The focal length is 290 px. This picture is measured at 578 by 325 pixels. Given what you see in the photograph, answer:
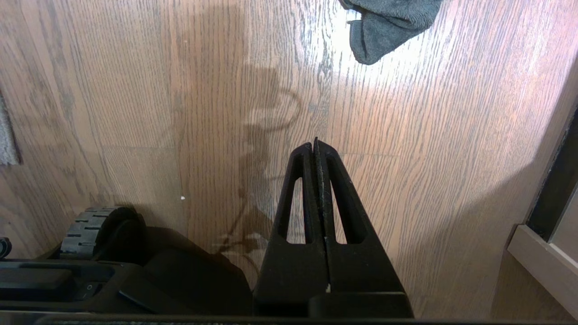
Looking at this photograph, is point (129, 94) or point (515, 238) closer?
point (129, 94)

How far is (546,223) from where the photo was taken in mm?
488

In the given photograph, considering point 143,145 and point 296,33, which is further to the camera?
point 143,145

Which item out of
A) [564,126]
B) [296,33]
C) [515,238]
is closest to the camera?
[296,33]

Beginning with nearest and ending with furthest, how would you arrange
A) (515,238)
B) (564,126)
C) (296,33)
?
1. (296,33)
2. (564,126)
3. (515,238)

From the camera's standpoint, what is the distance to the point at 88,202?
540 mm

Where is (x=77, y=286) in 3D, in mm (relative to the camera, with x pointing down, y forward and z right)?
(159, 360, -264)

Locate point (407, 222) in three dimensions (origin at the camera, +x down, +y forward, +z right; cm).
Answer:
(11.5, 53.7, 22.0)

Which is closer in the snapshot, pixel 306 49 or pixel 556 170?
pixel 306 49

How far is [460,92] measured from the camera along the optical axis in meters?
0.448

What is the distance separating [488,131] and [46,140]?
29.30 inches

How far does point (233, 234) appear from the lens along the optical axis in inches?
21.79

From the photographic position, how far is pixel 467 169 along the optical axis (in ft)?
1.630

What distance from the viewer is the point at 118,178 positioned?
0.518 meters

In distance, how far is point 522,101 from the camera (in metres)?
0.452

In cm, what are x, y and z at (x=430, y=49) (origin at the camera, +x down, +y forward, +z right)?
(-16.3, 42.4, 20.7)

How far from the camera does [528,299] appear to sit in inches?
23.82

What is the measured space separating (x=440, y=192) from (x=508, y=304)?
33.6cm

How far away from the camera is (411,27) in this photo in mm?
374

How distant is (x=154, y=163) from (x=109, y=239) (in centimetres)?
13.8

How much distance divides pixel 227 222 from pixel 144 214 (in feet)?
0.513

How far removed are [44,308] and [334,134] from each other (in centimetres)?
43.1

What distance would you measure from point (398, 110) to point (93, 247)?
50.5cm
